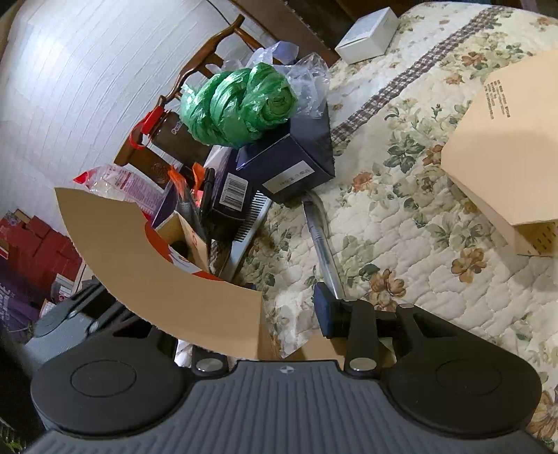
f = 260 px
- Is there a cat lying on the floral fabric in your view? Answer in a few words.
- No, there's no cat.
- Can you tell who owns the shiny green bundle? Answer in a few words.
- No, I can't tell its owner.
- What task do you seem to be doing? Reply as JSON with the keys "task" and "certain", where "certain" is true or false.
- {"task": "possibly sorting or picking up items on a floral-patterned cloth", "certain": false}
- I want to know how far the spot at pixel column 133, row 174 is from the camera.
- Estimated at 448 mm.
